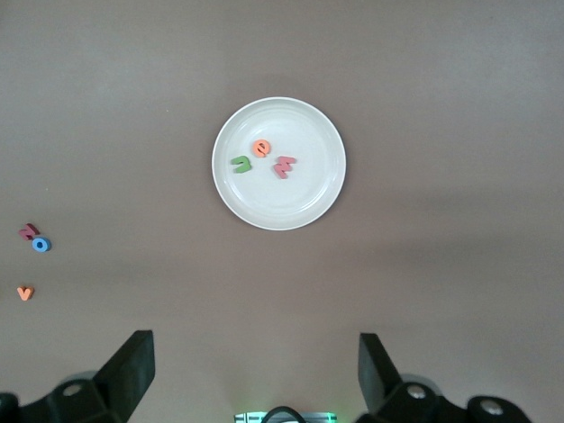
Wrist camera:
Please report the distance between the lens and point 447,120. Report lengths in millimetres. 520 mm
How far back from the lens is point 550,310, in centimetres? 59.4 cm
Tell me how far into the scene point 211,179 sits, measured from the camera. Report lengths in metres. 0.552 m
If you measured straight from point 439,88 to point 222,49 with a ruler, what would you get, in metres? 0.322 m
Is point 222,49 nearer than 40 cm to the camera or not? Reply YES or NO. NO
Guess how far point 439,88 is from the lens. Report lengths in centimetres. 50.9 cm
